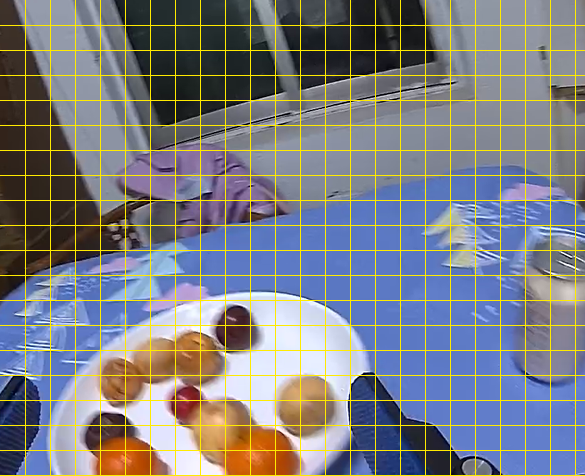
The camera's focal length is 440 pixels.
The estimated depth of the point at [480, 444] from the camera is 25.2 cm.
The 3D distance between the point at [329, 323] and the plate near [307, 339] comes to 2.7 cm.
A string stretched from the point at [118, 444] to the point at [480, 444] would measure 24.4 cm.
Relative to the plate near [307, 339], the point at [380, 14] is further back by 94.2 cm.
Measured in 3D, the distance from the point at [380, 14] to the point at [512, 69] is 46.5 cm.
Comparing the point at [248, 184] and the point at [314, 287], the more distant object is the point at [248, 184].
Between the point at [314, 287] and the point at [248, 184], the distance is 65.2 cm.
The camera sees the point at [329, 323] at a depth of 36.2 cm.
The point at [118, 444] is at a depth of 25.3 cm.
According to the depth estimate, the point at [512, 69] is 122.2 cm from the camera.
